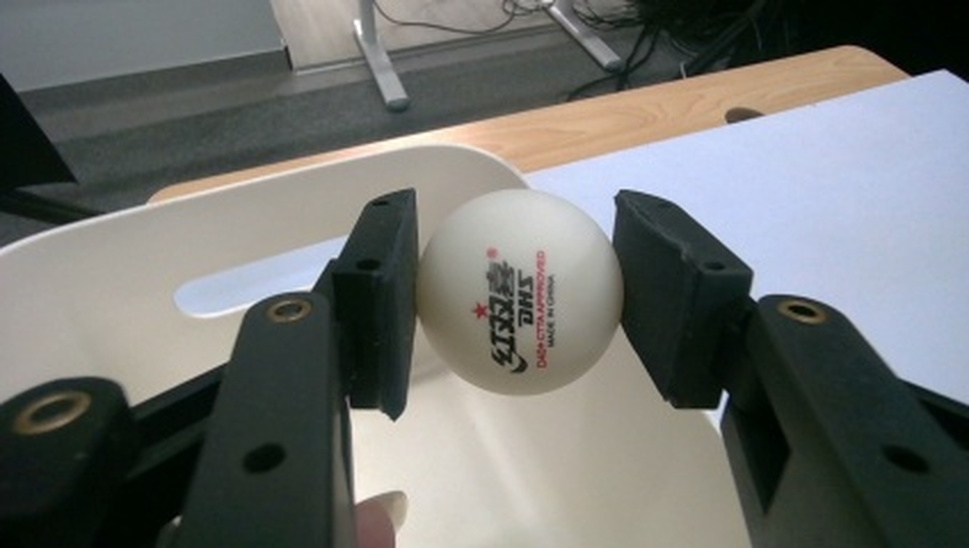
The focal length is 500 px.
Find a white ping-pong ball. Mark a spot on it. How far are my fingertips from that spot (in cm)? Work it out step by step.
Where the fingertips would meet: at (506, 252), depth ≈ 10.8 cm
White ping-pong ball: at (519, 275), depth ≈ 9.7 cm
Ahead = object depth - fingertip depth = 9.7 - 10.8 = -1.1 cm
Right of the fingertips ≈ 0.2 cm
Down from the fingertips ≈ 0.5 cm
Total distance = sqrt(ahead^2 + right^2 + down^2) = sqrt((-1.1)^2 + 0.2^2 + 0.5^2) = 1.2 cm
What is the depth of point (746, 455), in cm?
7.5
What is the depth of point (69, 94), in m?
1.511
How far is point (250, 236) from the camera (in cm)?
18.7
